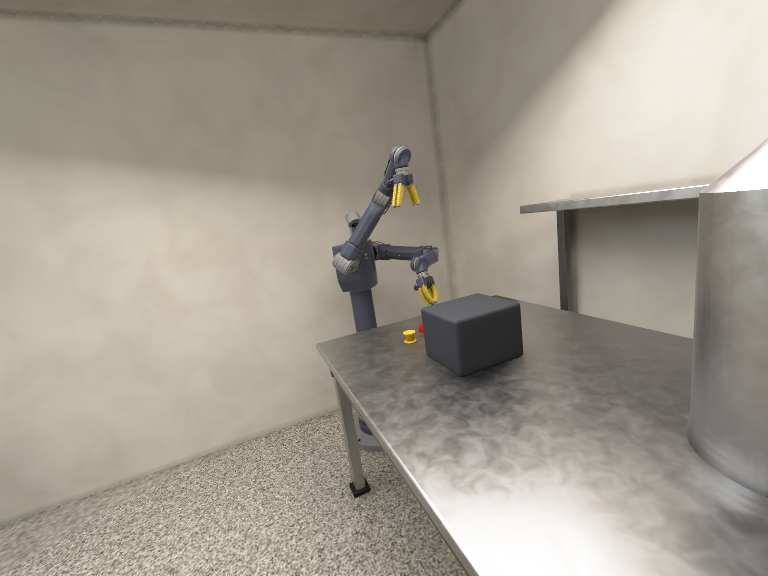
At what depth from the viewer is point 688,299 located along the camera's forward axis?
57.21 inches

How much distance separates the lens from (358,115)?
2.603m

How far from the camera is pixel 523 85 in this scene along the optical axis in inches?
78.18

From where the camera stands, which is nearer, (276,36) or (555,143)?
(555,143)

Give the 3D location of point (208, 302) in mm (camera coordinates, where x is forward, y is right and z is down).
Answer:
(2378, -1224, 101)

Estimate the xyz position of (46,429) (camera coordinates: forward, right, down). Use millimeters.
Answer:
(2124, -2102, 881)

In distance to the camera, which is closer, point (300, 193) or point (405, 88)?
point (300, 193)

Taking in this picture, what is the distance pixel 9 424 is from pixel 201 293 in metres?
1.301

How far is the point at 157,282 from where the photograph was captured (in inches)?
88.44

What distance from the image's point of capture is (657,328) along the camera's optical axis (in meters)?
1.591

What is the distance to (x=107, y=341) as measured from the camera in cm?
218.5

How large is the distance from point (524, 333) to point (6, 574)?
9.470ft

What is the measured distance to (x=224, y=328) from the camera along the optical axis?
2.440 metres

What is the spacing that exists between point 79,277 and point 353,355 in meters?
1.831

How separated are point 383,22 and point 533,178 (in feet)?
5.163

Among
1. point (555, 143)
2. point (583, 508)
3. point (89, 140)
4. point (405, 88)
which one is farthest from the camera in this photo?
point (405, 88)

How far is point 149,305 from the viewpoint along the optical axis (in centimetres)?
224.6

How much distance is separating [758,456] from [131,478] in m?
3.131

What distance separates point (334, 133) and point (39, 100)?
1692 mm

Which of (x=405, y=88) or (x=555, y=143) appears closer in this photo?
(x=555, y=143)

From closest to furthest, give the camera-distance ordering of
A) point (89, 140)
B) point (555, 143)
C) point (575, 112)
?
point (575, 112)
point (555, 143)
point (89, 140)

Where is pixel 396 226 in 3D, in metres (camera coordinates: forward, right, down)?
(2.844, 0.104, -0.513)

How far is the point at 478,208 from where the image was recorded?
8.467 ft
